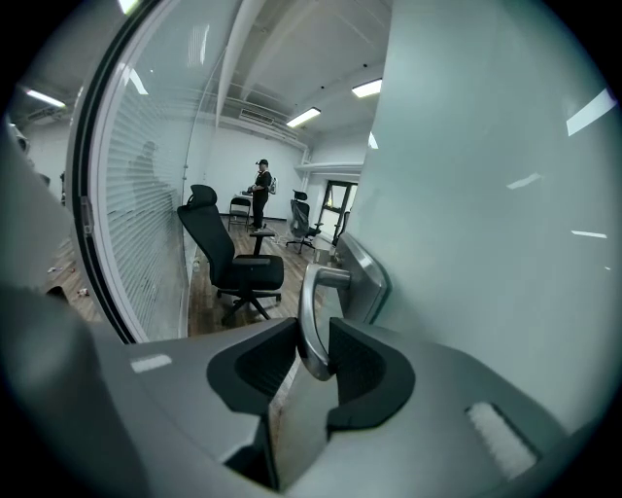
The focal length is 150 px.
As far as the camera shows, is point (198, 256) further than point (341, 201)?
No

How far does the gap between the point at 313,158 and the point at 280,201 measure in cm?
167.9

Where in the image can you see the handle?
(309, 298)

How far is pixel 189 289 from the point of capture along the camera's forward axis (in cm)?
116.1

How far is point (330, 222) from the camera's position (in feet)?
13.459

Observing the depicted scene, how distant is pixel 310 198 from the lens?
14.349 ft

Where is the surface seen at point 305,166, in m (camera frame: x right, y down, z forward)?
(-0.206, -2.173, 3.801)

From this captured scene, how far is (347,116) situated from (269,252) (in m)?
3.387

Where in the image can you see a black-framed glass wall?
(147, 204)

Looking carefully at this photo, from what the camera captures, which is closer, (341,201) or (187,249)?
(187,249)

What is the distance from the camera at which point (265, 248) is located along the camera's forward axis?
99.83 inches

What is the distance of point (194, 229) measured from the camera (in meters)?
0.788

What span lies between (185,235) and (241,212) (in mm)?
1970

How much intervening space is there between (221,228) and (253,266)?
54.4 cm

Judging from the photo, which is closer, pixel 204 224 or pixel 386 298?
pixel 386 298

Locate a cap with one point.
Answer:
[262, 161]

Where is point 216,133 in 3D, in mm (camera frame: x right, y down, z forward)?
(-2403, -2762, 2736)

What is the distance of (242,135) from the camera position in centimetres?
311.2

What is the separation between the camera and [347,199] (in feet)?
11.951

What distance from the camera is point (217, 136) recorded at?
9.141 ft
